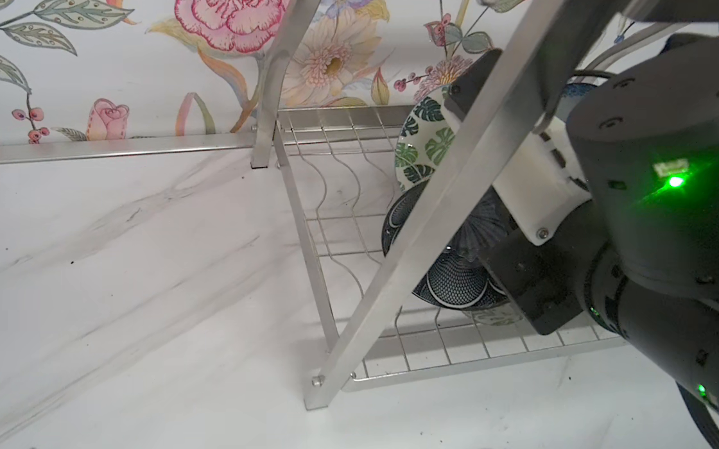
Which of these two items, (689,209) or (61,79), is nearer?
(689,209)

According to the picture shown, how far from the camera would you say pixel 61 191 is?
1.343 feet

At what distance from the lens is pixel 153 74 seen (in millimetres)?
457

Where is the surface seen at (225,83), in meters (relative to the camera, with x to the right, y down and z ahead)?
(-0.163, -0.160, 0.503)

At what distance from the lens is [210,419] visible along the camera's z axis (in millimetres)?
341

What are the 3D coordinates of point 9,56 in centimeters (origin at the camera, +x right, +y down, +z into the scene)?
(-35.6, -16.3, 37.7)

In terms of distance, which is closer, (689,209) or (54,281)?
(689,209)

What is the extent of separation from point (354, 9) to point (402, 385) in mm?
379

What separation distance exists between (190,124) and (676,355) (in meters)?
0.496

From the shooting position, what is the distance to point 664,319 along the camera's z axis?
0.201 m

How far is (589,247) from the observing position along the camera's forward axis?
9.51 inches

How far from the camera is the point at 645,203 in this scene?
0.162 metres

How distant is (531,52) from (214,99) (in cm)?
45.0

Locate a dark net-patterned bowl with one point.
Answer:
(450, 271)

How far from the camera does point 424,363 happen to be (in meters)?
0.434

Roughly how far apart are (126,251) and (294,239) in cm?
17.6

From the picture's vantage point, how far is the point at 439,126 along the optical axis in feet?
1.718

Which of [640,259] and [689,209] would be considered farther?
[640,259]
